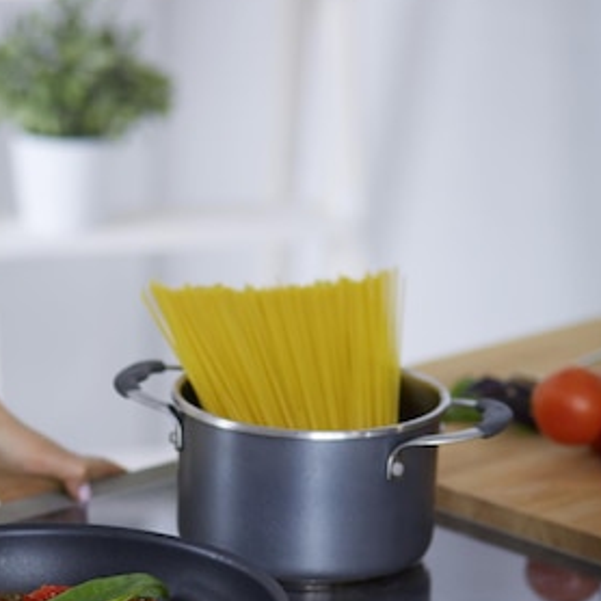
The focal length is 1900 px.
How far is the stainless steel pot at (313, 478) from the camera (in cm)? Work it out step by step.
Edges: (119, 394), (509, 409)
Actual size ~ 28.2 cm
Apparent size = sqrt((509 - 119)**2 + (409 - 394)**2) = 390 px
Distance = focal length * actual size / apparent size = 1900 * 28.2 / 390 = 137.4 cm
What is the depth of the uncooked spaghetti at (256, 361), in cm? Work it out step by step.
Edges: (152, 313), (398, 302)
Actual size ~ 18.7 cm
Apparent size = sqrt((398 - 152)**2 + (313 - 302)**2) = 246 px
Distance = focal length * actual size / apparent size = 1900 * 18.7 / 246 = 144.4 cm
